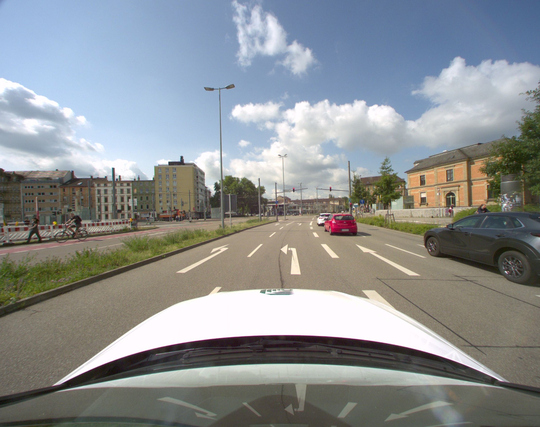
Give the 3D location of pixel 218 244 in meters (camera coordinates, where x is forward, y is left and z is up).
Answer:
(9.97, 2.73, -1.57)

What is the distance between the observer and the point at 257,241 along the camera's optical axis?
10.8 metres

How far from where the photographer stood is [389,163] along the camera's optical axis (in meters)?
18.2

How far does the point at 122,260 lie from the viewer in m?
6.36

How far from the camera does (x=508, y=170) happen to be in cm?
715

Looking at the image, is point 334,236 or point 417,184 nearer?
point 334,236

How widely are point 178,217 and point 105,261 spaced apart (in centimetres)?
6003

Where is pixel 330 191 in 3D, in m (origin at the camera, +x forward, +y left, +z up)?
(37.87, -10.67, 3.90)

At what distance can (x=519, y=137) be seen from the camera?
21.8ft

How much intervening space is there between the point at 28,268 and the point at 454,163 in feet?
191

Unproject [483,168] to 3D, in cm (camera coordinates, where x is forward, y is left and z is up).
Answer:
(782, -812, 168)

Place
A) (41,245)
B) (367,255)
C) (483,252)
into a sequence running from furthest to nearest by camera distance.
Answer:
(41,245) → (367,255) → (483,252)

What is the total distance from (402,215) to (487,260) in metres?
34.5

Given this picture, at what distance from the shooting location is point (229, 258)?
6.89 meters

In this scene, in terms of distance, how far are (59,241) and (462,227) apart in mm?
21236

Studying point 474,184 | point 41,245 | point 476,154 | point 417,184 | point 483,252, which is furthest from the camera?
point 417,184

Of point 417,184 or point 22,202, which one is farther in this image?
point 22,202

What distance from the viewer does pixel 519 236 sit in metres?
4.12

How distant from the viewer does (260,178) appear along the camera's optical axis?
33032mm

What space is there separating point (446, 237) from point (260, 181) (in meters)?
28.5

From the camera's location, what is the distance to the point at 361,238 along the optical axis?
38.4 feet

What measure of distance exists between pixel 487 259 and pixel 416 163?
193ft
